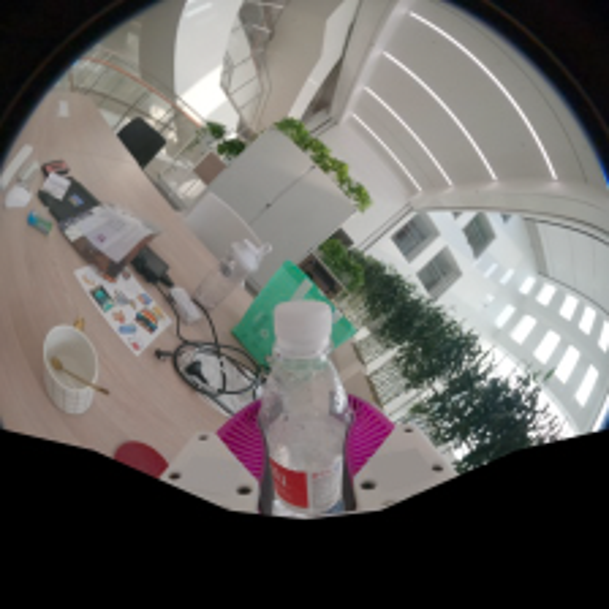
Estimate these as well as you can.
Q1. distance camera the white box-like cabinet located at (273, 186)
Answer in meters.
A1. 2.417 meters.

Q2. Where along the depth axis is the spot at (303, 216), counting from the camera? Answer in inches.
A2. 100.1 inches.

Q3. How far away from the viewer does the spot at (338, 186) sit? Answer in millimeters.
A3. 2512 millimeters.

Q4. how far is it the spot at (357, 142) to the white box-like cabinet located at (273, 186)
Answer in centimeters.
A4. 488.1 centimeters.

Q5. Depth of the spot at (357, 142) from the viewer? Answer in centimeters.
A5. 553.3 centimeters.

